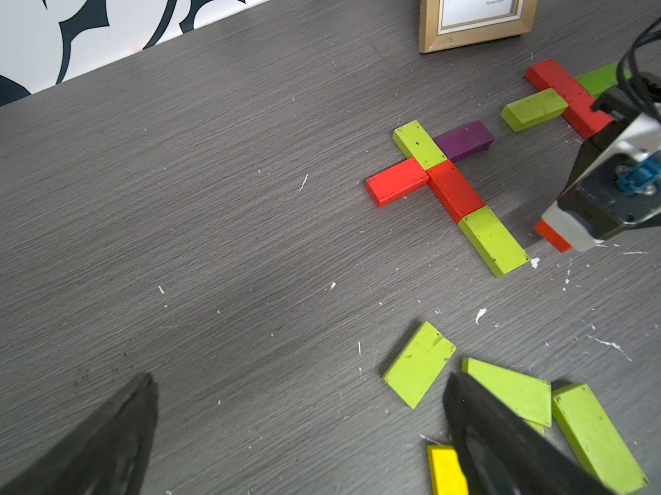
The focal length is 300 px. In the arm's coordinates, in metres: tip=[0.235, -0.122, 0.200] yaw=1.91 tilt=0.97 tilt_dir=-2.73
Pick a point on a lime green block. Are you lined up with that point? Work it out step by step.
Lime green block: pixel (425, 356)
Going straight down, the gripper lands at: (319, 395)
Error right in the image ≈ 0.089 m
Error up in the image ≈ 0.026 m
Image right, in the arm's axes = (cos(yaw), sin(yaw)) = (cos(1.91), sin(1.91)) = (-0.333, 0.943)
Image up, in the arm's axes = (-sin(yaw), cos(yaw)) = (-0.943, -0.333)
Move = error right × image right + error up × image up = 0.089 × (-0.333, 0.943) + 0.026 × (-0.943, -0.333) = (-0.054, 0.075) m
Goal = tip + move = (0.235, -0.122) + (-0.054, 0.075) = (0.181, -0.047) m
Distance to move = √((-0.054)² + 0.075²) = 0.092 m
Lined up (within 0.02 m)? 0.092 ≥ 0.02, so no
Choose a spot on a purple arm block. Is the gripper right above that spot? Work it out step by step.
Purple arm block: pixel (467, 139)
Going straight down, the gripper lands at: (319, 395)
Error right in the image ≈ 0.172 m
Error up in the image ≈ 0.231 m
Image right, in the arm's axes = (cos(yaw), sin(yaw)) = (cos(1.91), sin(1.91)) = (-0.333, 0.943)
Image up, in the arm's axes = (-sin(yaw), cos(yaw)) = (-0.943, -0.333)
Move = error right × image right + error up × image up = 0.172 × (-0.333, 0.943) + 0.231 × (-0.943, -0.333) = (-0.275, 0.085) m
Goal = tip + move = (0.235, -0.122) + (-0.275, 0.085) = (-0.040, -0.037) m
Distance to move = √((-0.275)² + 0.085²) = 0.288 m
Lined up (within 0.02 m)? 0.288 ≥ 0.02, so no
